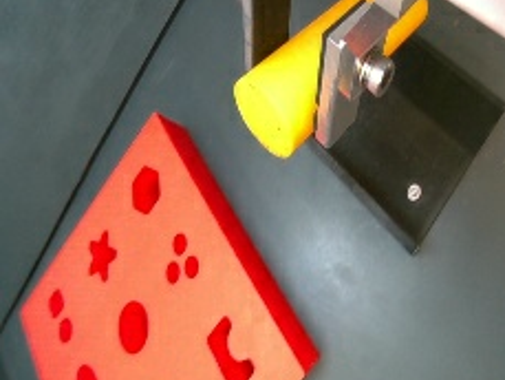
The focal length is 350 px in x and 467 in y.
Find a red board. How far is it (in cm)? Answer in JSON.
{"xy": [157, 317], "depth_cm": 31.0}
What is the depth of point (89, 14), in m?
0.38
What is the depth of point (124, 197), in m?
0.34
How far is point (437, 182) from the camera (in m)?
0.28
